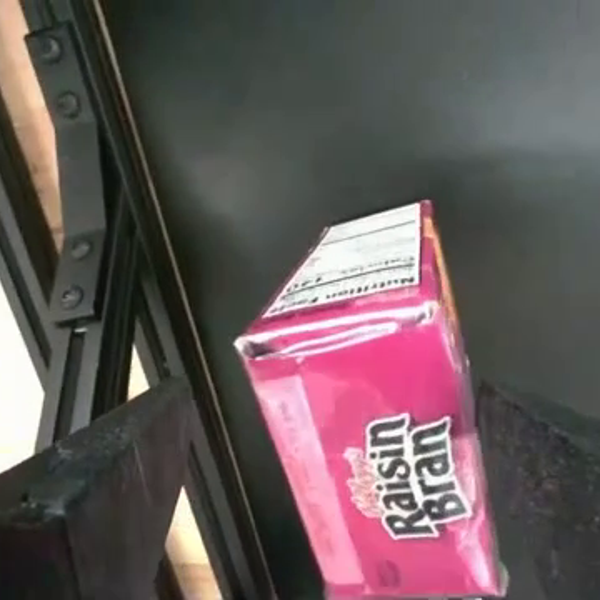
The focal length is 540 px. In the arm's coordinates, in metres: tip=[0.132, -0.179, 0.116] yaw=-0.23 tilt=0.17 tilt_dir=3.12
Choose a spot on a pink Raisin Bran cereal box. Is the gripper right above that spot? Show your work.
Pink Raisin Bran cereal box: pixel (390, 419)
Where the gripper would land: (337, 391)
Gap right in the image ≈ 0.012 m
Gap up in the image ≈ -0.006 m
Image right, in the arm's axes = (cos(yaw), sin(yaw)) = (cos(-0.23), sin(-0.23)) = (0.974, -0.228)
Image up, in the arm's axes = (-sin(yaw), cos(yaw)) = (0.228, 0.974)
Move = gap right × image right + gap up × image up = 0.012 × (0.974, -0.228) + (-0.006) × (0.228, 0.974) = (0.010, -0.009) m
New position = tip + move = (0.132, -0.179) + (0.010, -0.009) = (0.142, -0.188) m
Distance to move = √(0.010² + (-0.009)²) = 0.013 m
Lined up (within 0.02 m)? 0.013 < 0.02, so yes
